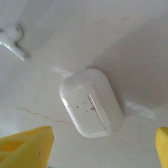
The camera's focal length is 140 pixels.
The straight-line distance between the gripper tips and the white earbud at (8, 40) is 4.4 inches.
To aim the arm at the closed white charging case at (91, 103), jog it 0.4 inches to the left and 0.3 inches up.
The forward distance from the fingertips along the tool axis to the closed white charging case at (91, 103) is 0.9 inches.
